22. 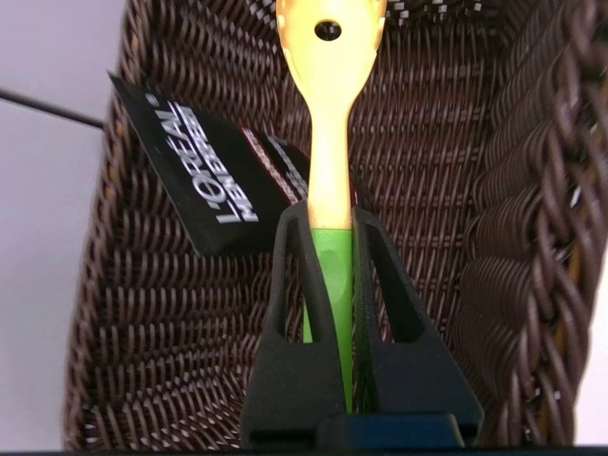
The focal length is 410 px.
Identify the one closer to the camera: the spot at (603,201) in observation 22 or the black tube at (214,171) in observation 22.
The spot at (603,201) in observation 22.

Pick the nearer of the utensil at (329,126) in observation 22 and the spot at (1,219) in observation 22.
The utensil at (329,126) in observation 22.

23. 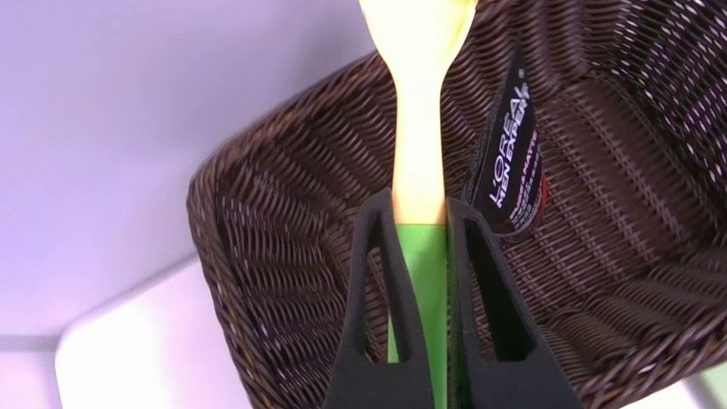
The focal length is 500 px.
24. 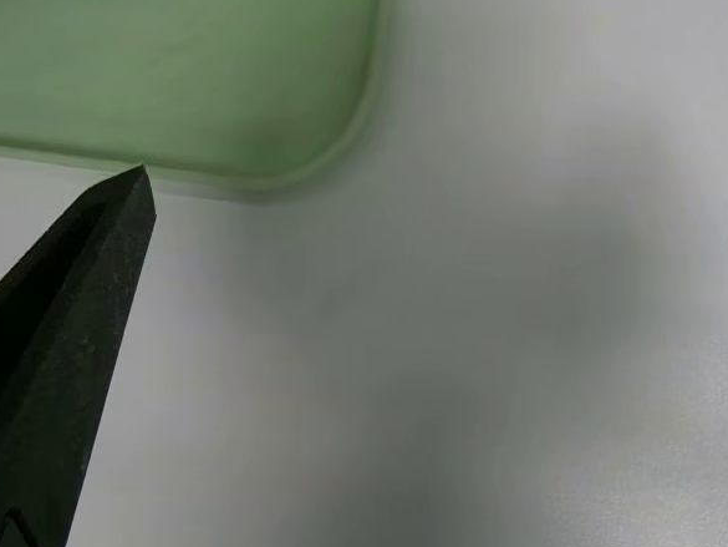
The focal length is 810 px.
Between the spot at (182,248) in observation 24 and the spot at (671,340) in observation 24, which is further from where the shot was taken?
The spot at (182,248) in observation 24.

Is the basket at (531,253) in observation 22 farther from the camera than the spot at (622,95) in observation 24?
Nope.

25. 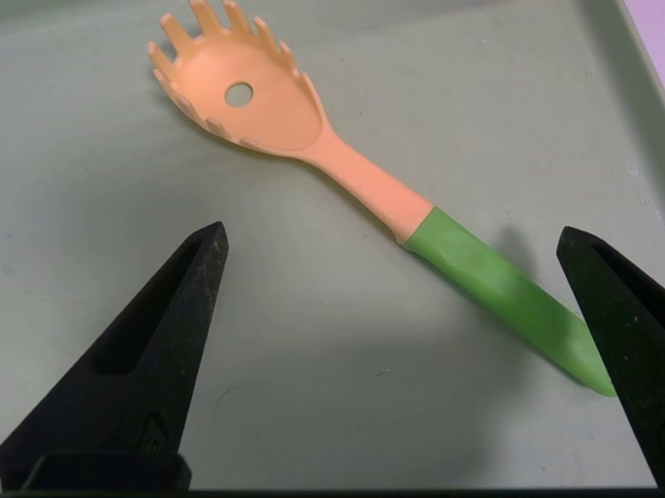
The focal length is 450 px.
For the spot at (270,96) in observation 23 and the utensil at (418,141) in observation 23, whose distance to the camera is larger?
The spot at (270,96) in observation 23.

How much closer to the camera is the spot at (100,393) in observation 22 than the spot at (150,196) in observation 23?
5 inches.

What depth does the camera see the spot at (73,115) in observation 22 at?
7 inches.

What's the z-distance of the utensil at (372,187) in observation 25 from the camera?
5 inches.

